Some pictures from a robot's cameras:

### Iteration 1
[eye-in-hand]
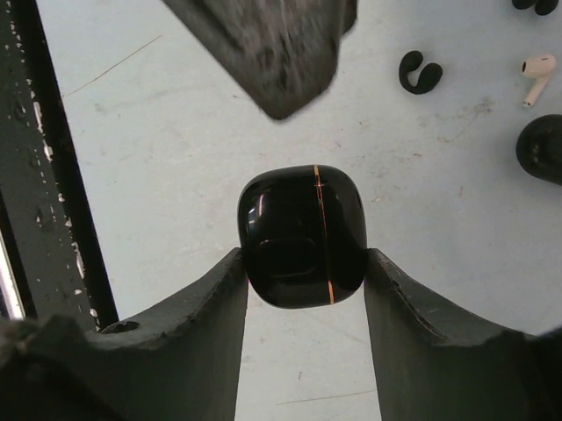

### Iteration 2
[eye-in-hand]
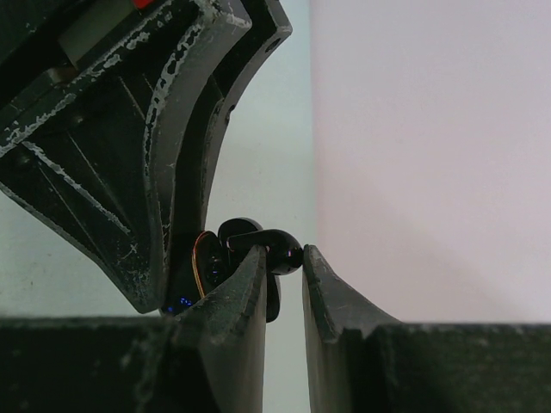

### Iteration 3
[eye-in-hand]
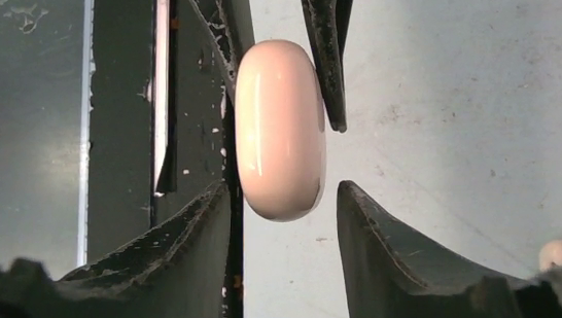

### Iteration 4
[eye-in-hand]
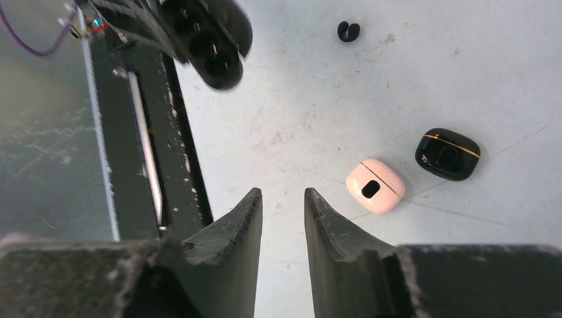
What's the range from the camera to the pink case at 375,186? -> 27.6 centimetres
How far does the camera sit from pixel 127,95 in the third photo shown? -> 35.0 centimetres
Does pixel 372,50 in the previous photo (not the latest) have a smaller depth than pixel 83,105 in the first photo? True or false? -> false
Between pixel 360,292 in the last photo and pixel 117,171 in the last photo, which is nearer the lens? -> pixel 360,292 in the last photo
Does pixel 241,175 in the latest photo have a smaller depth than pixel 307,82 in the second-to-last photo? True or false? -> false
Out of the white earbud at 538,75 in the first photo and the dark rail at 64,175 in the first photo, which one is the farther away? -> the dark rail
